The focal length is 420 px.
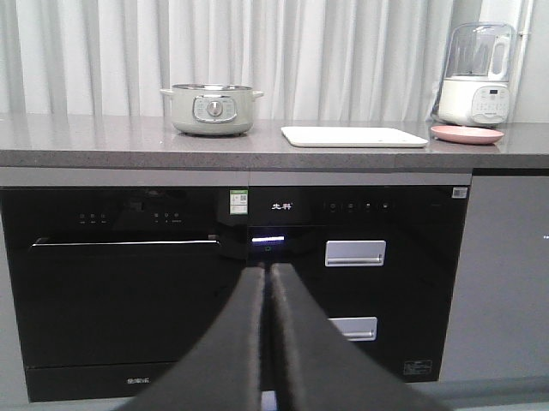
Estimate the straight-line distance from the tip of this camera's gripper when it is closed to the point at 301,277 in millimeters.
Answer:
1062

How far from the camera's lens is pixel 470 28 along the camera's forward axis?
151.4cm

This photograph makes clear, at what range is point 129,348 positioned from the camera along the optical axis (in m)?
1.152

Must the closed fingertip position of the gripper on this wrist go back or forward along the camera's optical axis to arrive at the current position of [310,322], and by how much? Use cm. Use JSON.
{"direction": "back", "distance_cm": 3.5}

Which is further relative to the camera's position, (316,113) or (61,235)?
(316,113)

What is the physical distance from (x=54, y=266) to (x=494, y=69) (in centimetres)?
155.1

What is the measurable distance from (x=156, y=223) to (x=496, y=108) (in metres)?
1.230

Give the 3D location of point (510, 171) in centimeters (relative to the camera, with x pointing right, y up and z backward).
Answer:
(64.8, 4.3, -111.9)

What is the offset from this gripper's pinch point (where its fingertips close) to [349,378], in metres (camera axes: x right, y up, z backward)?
(0.013, 0.000, 0.054)

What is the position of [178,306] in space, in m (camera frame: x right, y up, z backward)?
(-0.225, -0.316, -1.133)

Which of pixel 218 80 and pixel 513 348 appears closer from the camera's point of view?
pixel 513 348

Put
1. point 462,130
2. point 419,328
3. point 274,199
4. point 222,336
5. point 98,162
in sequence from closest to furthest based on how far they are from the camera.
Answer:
1. point 222,336
2. point 98,162
3. point 274,199
4. point 419,328
5. point 462,130

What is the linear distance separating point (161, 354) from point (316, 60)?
3.839ft

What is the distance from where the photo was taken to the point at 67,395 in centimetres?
117.4

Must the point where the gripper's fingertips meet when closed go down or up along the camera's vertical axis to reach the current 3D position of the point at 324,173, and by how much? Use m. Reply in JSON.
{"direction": "up", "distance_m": 0.067}

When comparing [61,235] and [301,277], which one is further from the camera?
[301,277]

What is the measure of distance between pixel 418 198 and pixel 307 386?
3.707 ft

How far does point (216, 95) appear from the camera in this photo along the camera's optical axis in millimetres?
1150

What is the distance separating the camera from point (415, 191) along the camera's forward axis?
1.113m

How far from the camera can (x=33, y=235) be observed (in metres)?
1.030

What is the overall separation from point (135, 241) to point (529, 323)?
116.6 cm

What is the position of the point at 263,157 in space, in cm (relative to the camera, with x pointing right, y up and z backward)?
(0.1, 7.5, -103.4)

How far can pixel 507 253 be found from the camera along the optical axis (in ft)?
3.910

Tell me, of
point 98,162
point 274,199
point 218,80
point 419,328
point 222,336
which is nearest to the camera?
point 222,336

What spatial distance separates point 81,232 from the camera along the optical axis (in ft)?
3.436

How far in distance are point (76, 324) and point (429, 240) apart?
961 mm

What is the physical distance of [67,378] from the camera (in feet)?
3.796
